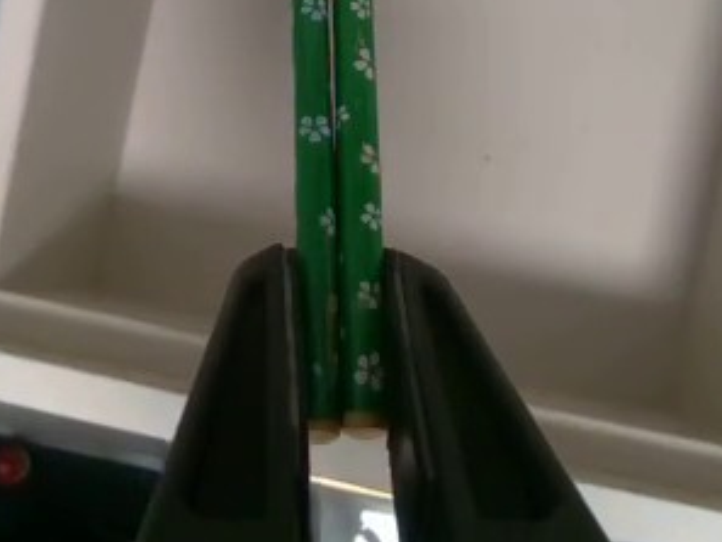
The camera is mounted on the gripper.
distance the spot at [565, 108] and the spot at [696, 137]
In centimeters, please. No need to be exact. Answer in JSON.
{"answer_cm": 7}
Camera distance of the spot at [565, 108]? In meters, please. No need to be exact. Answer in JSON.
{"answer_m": 0.43}
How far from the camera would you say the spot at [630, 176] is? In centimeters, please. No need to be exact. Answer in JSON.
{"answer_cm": 43}
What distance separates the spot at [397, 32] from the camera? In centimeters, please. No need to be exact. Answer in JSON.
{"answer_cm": 43}
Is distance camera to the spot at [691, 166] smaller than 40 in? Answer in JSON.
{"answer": true}
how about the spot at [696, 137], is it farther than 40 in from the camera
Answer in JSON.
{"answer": false}
